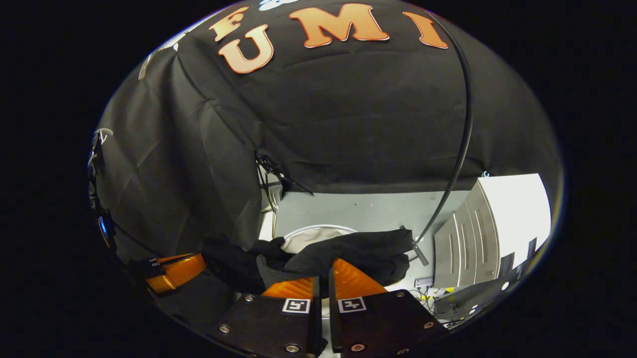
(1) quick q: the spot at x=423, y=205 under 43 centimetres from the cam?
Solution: No.
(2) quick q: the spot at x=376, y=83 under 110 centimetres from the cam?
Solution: Yes.
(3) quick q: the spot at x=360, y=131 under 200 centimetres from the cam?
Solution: Yes.
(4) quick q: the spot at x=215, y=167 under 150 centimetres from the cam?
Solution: Yes.
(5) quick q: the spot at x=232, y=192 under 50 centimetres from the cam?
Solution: No.
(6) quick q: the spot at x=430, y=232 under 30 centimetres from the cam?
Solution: No.
